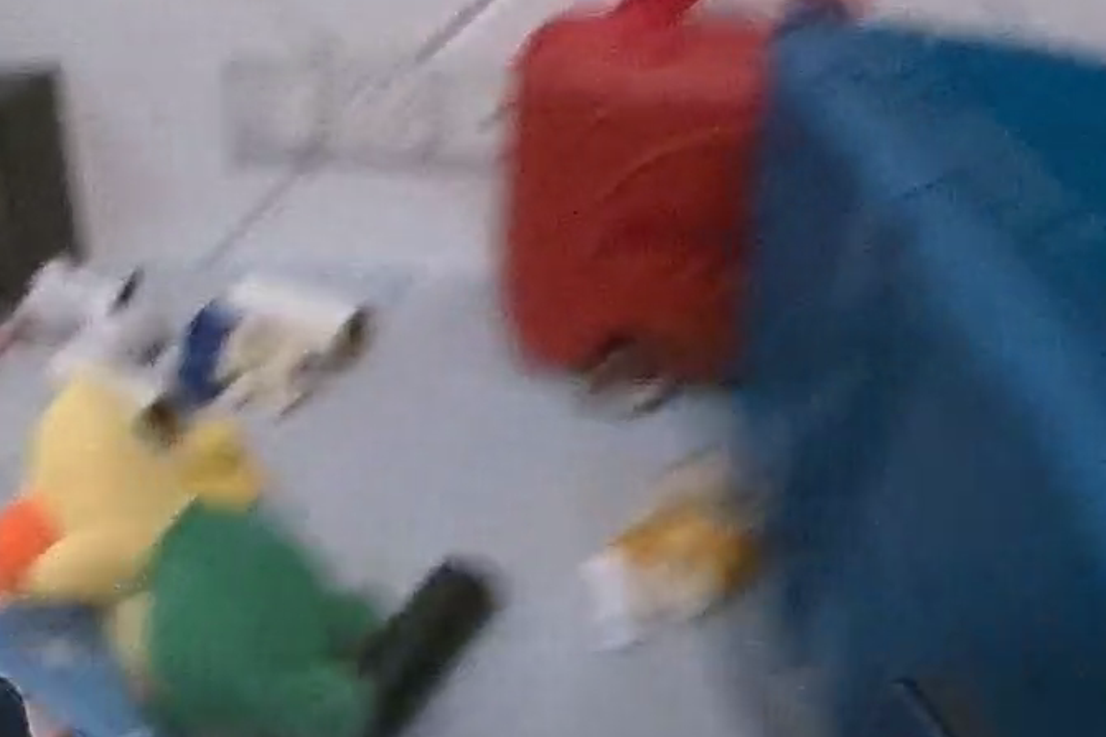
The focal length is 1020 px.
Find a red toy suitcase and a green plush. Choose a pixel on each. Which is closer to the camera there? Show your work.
Red toy suitcase: pixel (637, 104), depth ≈ 56.1 cm
Green plush: pixel (253, 640), depth ≈ 38.7 cm
Comparison: 38.7 < 56.1
Closer: green plush
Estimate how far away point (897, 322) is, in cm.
28.8
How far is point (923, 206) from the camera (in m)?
0.272
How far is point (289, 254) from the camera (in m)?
0.819
